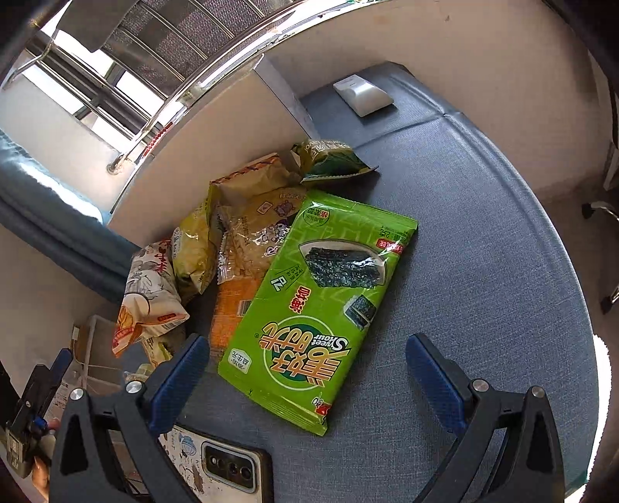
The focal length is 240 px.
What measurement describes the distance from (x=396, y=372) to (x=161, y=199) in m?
0.273

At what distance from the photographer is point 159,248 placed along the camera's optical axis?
219mm

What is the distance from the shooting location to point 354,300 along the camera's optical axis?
12.7 cm

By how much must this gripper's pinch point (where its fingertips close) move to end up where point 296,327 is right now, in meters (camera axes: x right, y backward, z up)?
(-0.006, -0.001, 0.003)

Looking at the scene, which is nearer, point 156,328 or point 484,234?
point 484,234

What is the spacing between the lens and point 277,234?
0.171m

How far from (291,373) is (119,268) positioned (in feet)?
2.568

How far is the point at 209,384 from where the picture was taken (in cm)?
17.9

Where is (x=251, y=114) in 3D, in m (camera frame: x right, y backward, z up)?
(-0.044, -0.162, 0.124)

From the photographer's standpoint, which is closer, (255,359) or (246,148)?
(255,359)

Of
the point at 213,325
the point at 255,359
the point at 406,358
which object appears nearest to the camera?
the point at 406,358

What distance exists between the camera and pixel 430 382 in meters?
0.079

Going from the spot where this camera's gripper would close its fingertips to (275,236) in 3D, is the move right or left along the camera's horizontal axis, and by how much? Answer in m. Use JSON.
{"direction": "left", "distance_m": 0.022}

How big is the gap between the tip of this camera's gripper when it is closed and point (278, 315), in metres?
0.019

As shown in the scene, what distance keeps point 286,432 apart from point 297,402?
3.4cm

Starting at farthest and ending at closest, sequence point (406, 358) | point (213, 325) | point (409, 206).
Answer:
point (213, 325) > point (409, 206) > point (406, 358)

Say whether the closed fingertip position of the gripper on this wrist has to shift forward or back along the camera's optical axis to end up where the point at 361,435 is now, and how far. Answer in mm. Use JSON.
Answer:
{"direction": "back", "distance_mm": 24}

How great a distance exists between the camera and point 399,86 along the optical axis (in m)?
0.225

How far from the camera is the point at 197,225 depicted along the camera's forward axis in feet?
0.655

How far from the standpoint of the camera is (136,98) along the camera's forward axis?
0.639 meters

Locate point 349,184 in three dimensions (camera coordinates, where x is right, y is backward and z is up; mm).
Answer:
(37, -190, 69)

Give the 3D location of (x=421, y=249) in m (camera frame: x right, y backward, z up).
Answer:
(0.071, -0.135, 0.011)

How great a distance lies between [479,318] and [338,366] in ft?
0.267

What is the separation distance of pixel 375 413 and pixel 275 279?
9.8 cm

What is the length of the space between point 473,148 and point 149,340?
12.52 inches

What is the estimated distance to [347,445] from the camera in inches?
4.16
